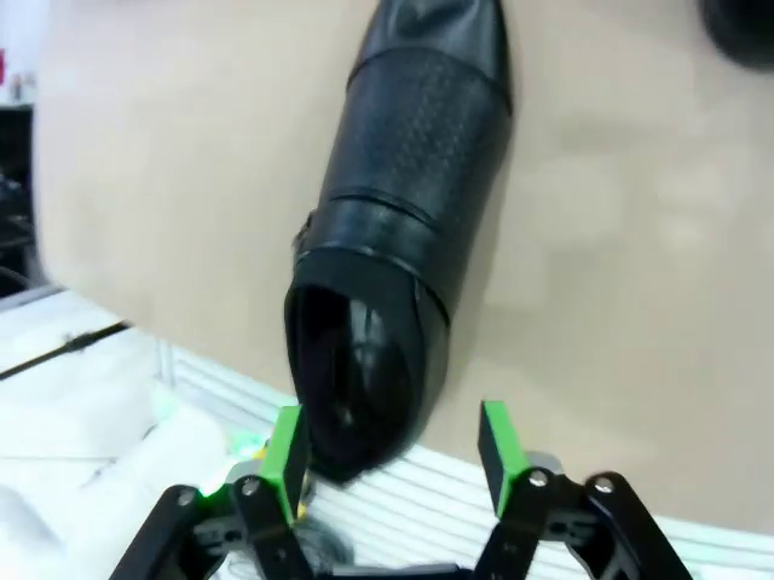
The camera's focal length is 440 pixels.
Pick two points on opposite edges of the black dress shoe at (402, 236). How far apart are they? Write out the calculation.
True size ≈ 6.9 cm
Edge pixels: (313, 212), (468, 254)
Size in pixels = sqrt((468 - 313)^2 + (254 - 212)^2) = 161 px
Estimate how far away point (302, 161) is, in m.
0.259
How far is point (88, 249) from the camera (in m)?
0.391
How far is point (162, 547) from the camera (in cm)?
8.1
